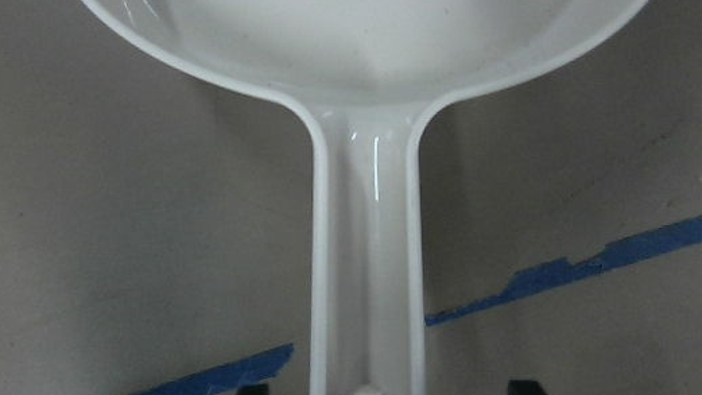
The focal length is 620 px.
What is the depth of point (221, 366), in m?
0.241
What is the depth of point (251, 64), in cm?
24.2
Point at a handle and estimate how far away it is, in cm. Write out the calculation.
Location: (367, 266)
Endpoints: (313, 310), (422, 310)
Size in the image = 422 - 313 = 109 px
True size ≈ 2.9 cm
Depth = focal length · true size / size in the image = 620 · 2.9 / 109 = 16.5 cm
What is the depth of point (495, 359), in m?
0.240
